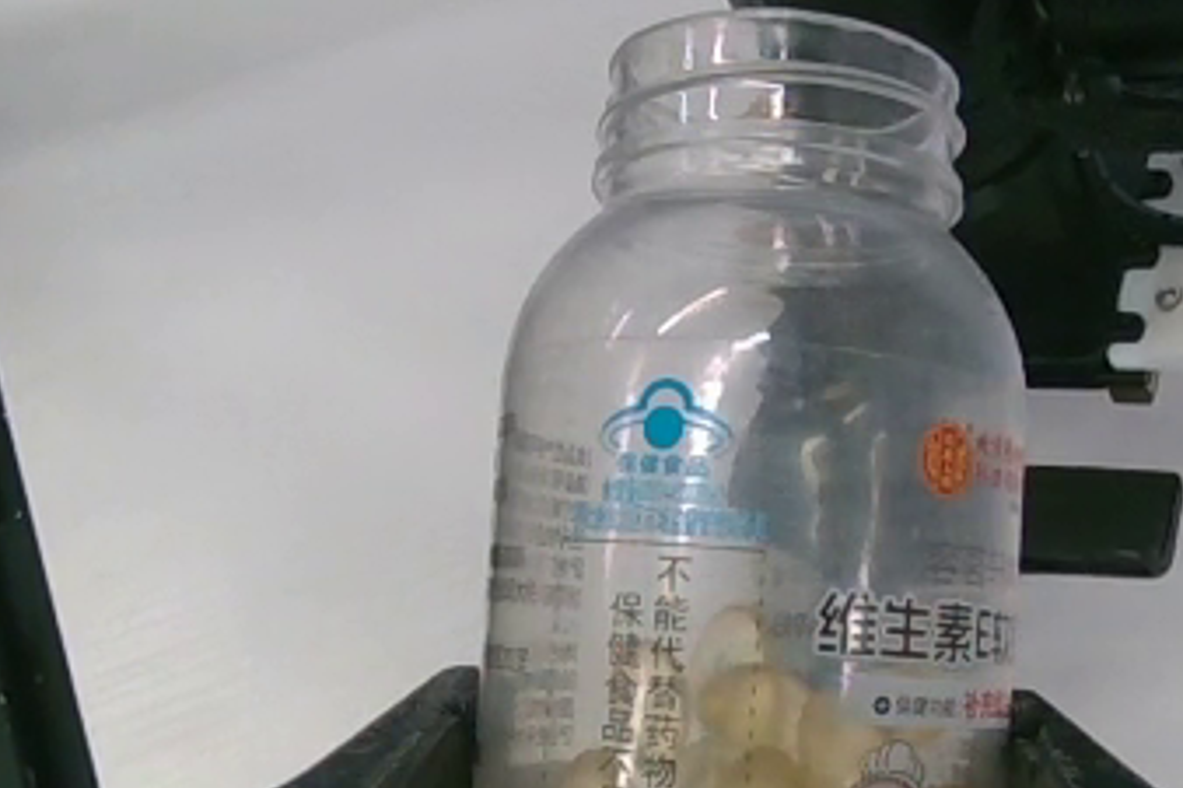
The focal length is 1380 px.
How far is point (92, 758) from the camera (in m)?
0.403
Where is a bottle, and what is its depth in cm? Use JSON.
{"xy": [761, 429], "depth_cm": 11.3}
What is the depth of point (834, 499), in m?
0.113
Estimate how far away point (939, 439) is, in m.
0.116
